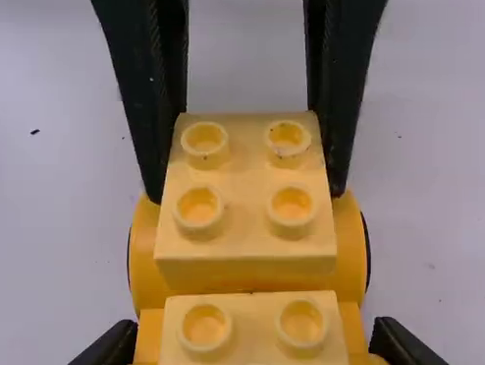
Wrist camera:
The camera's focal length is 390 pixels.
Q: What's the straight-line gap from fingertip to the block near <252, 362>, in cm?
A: about 3.4 cm
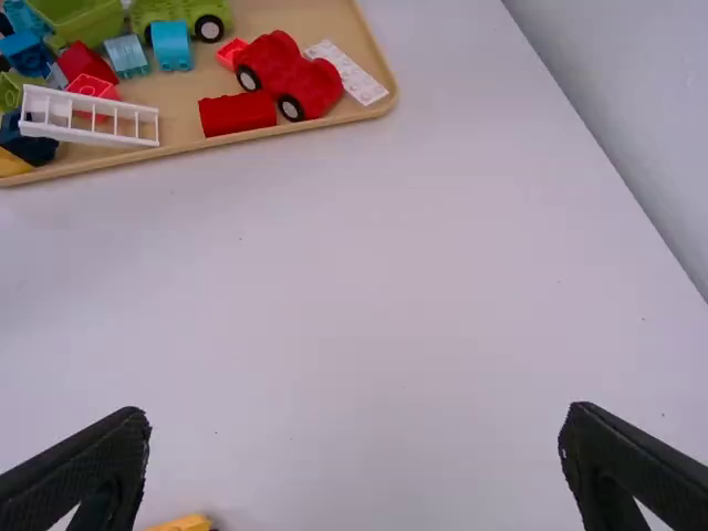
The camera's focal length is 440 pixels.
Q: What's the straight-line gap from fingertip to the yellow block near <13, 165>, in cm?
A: about 38.1 cm
